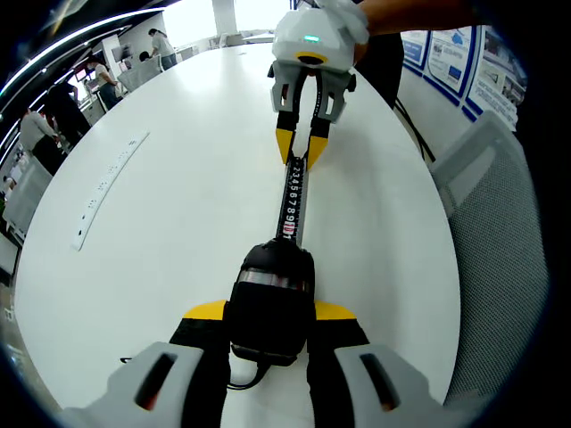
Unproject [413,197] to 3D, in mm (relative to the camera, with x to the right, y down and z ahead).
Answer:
(193, -30, 216)

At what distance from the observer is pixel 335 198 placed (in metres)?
0.216

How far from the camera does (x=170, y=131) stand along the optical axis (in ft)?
1.038

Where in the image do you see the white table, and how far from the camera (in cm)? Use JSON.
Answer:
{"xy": [197, 160], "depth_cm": 25.8}

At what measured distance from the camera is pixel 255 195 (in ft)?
0.722

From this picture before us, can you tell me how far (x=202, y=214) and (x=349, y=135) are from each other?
0.261m

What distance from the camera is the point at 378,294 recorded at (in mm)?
158

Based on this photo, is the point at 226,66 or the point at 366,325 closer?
the point at 366,325

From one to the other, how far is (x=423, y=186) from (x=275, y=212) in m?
0.234

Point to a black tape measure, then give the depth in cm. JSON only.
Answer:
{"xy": [268, 304], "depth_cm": 8.5}

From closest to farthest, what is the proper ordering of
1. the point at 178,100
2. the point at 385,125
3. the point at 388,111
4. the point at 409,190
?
the point at 409,190 → the point at 385,125 → the point at 388,111 → the point at 178,100

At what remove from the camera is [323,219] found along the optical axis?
20.2 cm

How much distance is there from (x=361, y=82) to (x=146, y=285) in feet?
2.429

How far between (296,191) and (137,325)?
23.9 cm

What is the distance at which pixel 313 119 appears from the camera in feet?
0.644

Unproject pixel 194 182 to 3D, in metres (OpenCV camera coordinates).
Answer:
(-0.112, -0.049, 0.235)

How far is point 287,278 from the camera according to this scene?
0.300ft

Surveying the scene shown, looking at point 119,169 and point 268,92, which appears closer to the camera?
point 119,169

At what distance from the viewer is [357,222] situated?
0.653 ft
